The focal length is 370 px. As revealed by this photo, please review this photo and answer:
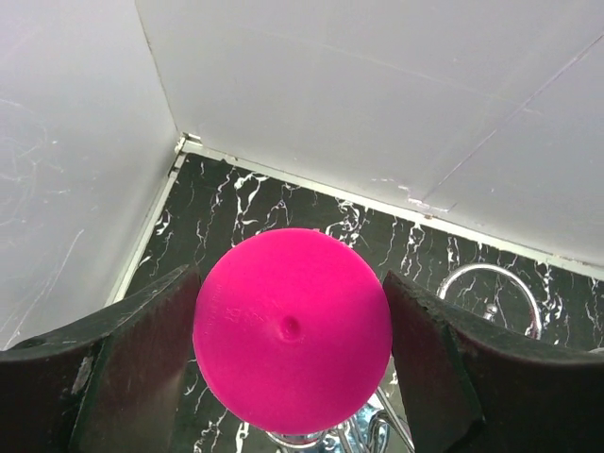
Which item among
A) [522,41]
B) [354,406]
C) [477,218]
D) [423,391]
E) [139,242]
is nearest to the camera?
[423,391]

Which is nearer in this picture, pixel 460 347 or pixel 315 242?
pixel 460 347

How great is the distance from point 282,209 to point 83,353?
1.625 feet

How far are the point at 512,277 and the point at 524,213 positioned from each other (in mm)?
99

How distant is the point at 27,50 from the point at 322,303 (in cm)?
28.4

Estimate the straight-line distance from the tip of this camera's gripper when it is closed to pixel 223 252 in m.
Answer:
0.39

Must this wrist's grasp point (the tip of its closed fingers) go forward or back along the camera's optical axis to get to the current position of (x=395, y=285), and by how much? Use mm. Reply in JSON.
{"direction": "back", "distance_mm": 20}

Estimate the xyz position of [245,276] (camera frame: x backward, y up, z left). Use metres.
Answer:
(-0.144, -0.019, 0.019)

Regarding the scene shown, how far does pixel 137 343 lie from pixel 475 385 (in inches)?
3.04

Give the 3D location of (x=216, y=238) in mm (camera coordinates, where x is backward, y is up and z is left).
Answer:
(-534, -13, 113)

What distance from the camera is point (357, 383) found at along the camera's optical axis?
0.13 metres

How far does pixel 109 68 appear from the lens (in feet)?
1.19

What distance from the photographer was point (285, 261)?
0.477ft

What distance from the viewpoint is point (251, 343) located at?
0.14 metres

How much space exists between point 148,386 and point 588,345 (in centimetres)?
66.6

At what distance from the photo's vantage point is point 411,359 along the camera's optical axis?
11.1cm

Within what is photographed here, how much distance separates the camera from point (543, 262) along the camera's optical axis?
1.909 ft

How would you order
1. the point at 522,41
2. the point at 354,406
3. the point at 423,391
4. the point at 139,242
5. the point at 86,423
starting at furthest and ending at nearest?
the point at 139,242, the point at 522,41, the point at 354,406, the point at 423,391, the point at 86,423

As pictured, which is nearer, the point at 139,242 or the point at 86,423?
the point at 86,423

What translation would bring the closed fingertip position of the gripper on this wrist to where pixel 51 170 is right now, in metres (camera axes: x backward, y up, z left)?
(-0.177, 0.071, 0.216)

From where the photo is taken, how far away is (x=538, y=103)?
36.5 cm

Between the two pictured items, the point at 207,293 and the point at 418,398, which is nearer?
the point at 418,398

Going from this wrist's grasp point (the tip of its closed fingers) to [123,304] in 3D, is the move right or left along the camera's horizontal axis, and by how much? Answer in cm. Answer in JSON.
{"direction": "left", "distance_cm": 4.7}

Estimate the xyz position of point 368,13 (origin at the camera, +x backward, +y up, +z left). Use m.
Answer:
(-0.328, 0.193, -0.066)

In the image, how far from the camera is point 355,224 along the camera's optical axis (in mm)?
567

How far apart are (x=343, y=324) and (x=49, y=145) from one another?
0.31 meters

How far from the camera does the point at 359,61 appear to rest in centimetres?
37.7
